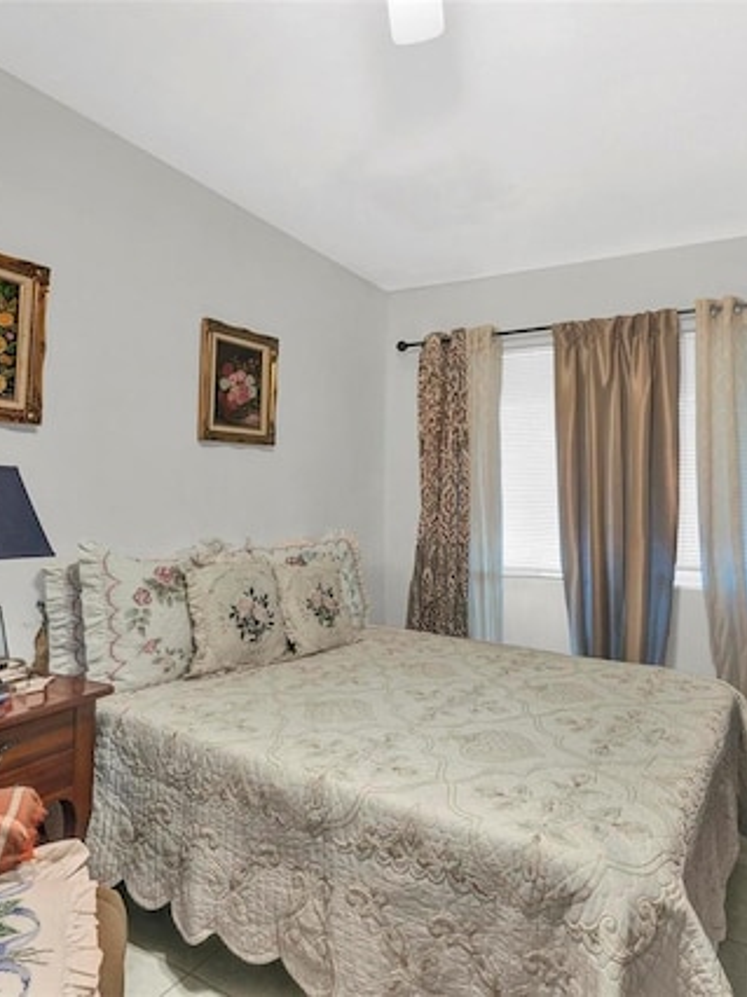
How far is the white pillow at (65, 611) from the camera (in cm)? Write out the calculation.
Endpoints: (59, 563), (68, 675)
True size ≈ 37.0 cm
Apparent size = sqrt((68 - 59)^2 + (675 - 563)^2) = 112 px
Focal length ≈ 620 px
Distance = focal length * true size / apparent size = 620 * 37.0 / 112 = 204.8 cm
